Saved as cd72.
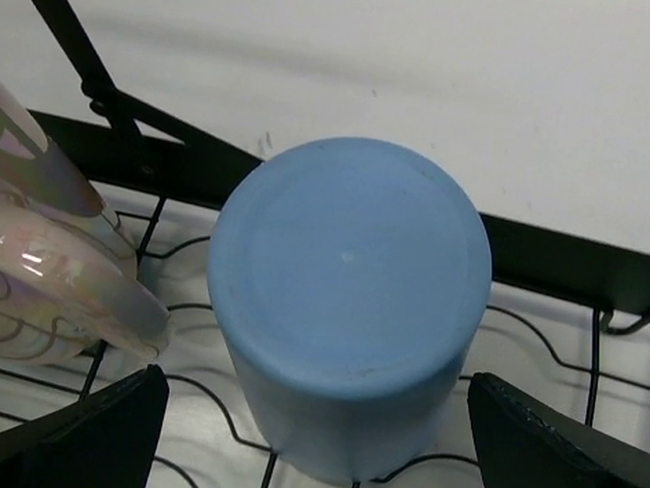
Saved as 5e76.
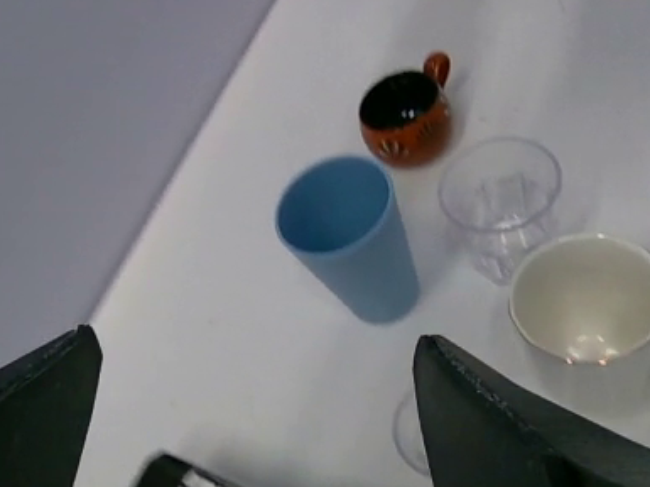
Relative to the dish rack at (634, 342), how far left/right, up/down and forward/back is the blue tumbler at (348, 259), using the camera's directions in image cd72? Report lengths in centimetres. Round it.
15cm left; 3cm up; 14cm back
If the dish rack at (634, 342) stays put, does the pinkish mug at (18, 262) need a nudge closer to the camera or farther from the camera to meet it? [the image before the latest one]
farther
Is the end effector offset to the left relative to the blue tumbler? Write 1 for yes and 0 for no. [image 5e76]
1
